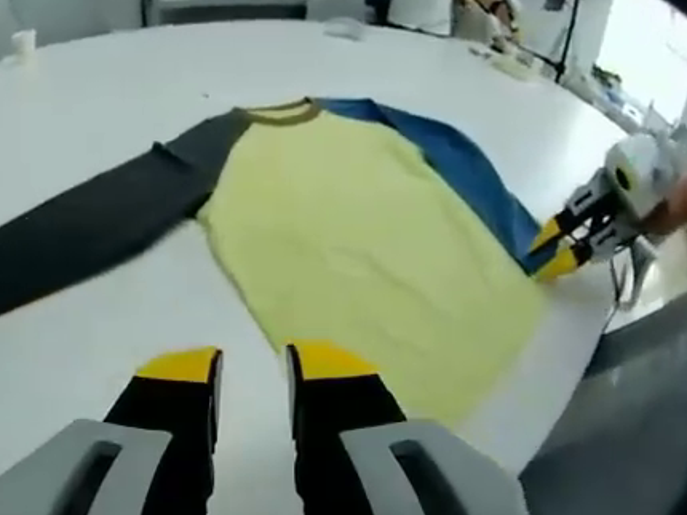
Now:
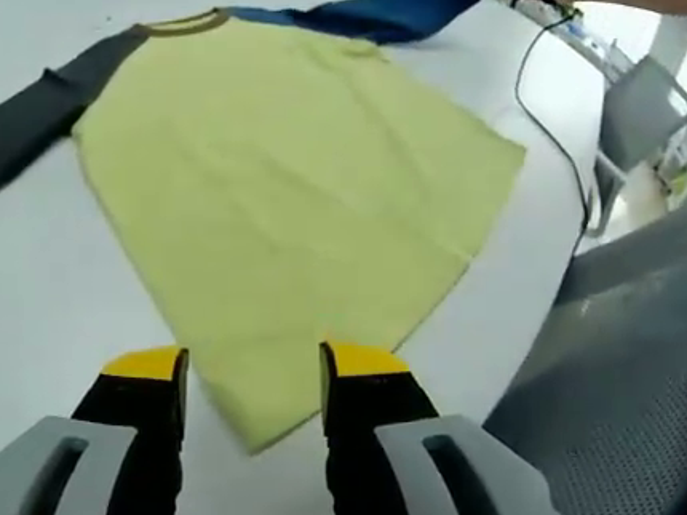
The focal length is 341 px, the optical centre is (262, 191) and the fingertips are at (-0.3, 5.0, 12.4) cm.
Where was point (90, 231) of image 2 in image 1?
[230, 315]
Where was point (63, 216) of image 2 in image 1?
[201, 298]
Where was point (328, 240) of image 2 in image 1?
[419, 334]
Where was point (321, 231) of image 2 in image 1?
[415, 326]
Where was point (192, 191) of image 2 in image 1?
[318, 286]
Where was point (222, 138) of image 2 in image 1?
[336, 238]
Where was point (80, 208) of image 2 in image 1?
[218, 293]
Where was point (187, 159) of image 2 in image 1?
[310, 256]
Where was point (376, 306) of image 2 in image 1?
[450, 388]
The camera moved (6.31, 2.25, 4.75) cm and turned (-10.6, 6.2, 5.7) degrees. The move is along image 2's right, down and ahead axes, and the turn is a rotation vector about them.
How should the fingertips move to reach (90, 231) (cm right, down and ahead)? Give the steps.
Same point in image 1: (230, 315)
Lens distortion: too large to triangulate
Depth by eye ≈ 18.8 cm
Right of the camera ≈ -10.5 cm
Down from the camera ≈ 2.4 cm
Offset = (right, down, depth) - fingertips = (-10.5, 2.4, 18.8) - (-0.3, 5.0, 12.4) = (-10.2, -2.6, 6.4) cm
Is that point where the fingertips would close? no
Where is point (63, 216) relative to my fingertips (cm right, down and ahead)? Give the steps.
Same point in image 1: (201, 298)
Lens distortion: too large to triangulate
Depth by eye ≈ 19.2 cm
Right of the camera ≈ -12.8 cm
Down from the camera ≈ 1.6 cm
Offset = (right, down, depth) - fingertips = (-12.8, 1.6, 19.2) - (-0.3, 5.0, 12.4) = (-12.5, -3.4, 6.8) cm
Is that point where the fingertips would close? no
